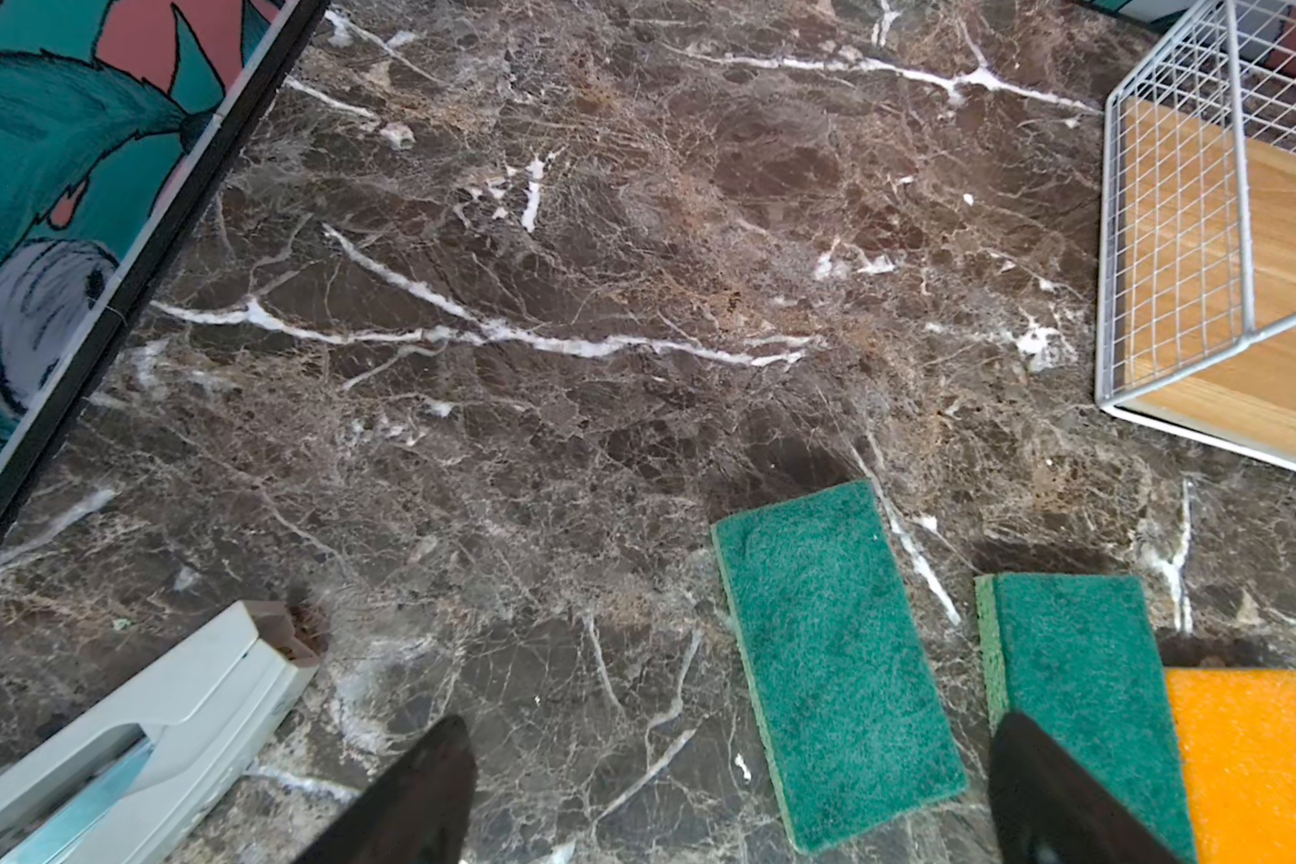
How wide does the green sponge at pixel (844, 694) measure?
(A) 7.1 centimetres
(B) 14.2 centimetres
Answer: (A)
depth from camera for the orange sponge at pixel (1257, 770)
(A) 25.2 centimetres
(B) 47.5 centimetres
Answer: (A)
